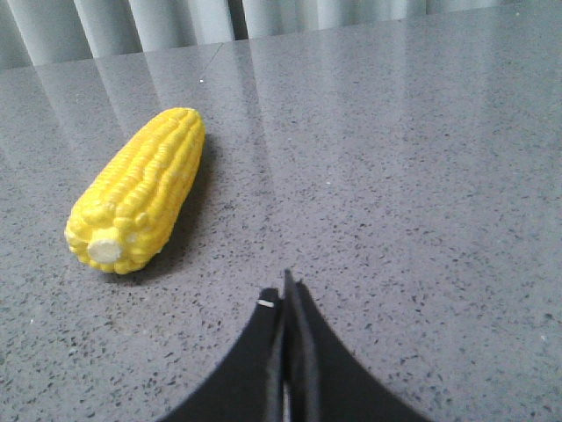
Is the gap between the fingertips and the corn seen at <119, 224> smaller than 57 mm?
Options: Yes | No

No

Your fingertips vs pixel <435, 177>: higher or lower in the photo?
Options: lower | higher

lower

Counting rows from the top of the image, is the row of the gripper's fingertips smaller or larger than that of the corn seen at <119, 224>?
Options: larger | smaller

larger

